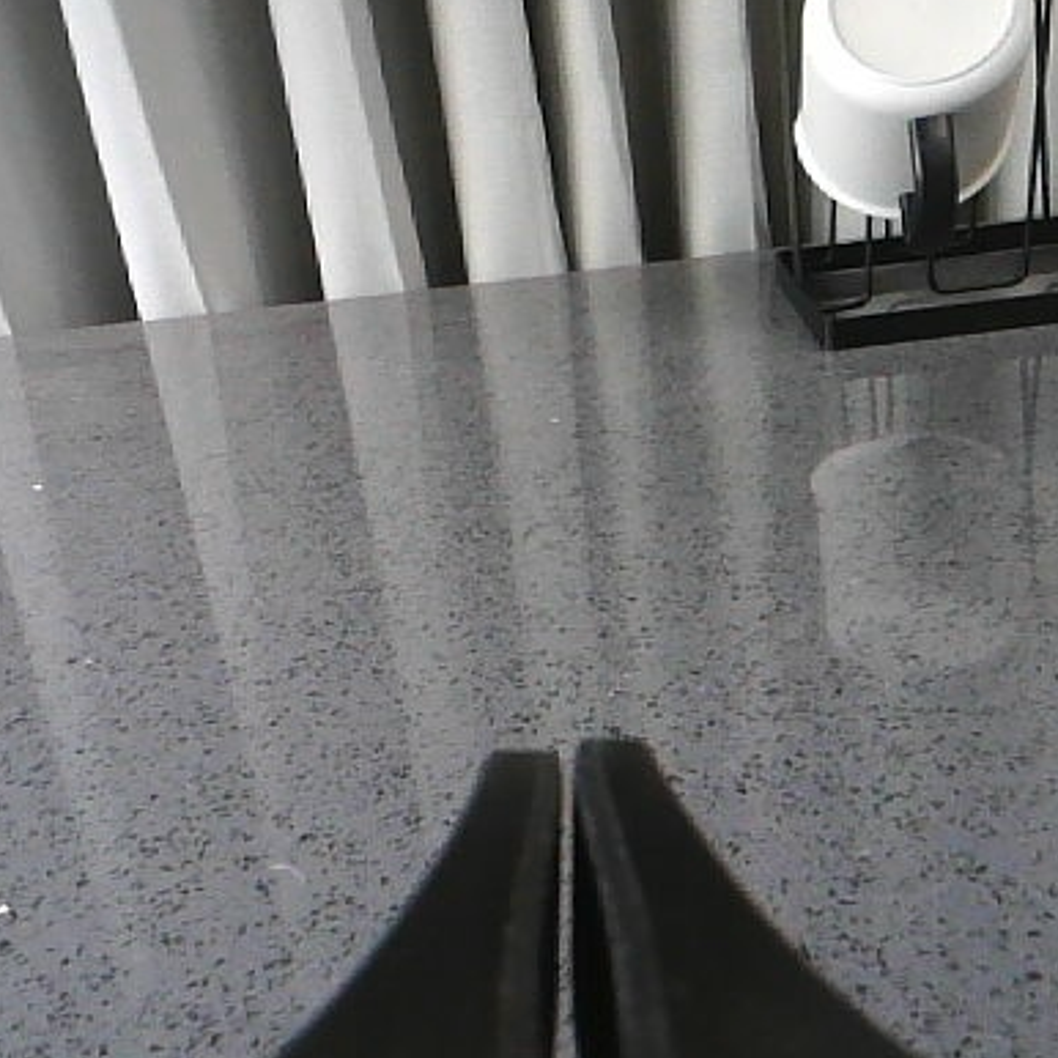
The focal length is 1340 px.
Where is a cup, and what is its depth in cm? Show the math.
Location: (916, 12)
Opposite edges: (804, 53), (1016, 99)
Span in the image = sqrt((1016 - 804)^2 + (99 - 53)^2) = 217 px
Actual span: about 8.6 cm
Distance from the camera = focal length * actual span / span in the image = 1340 * 8.6 / 217 = 53.1 cm
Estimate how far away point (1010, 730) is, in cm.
31.7
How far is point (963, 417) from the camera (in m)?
0.503
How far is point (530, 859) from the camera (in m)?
0.092
